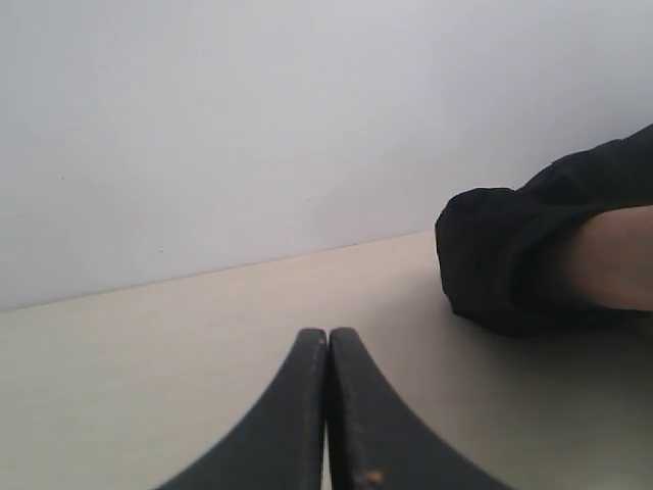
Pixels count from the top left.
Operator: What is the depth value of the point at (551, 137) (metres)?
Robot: Maybe 0.700 metres.
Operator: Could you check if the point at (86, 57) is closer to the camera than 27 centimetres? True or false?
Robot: False
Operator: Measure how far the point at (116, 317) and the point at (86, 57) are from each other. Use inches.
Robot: Just about 11.4 inches.
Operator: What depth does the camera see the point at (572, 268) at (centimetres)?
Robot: Maybe 32.6 centimetres.
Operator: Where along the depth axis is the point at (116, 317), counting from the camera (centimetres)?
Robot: It's about 58.8 centimetres away.
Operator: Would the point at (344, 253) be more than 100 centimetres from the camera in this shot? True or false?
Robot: False
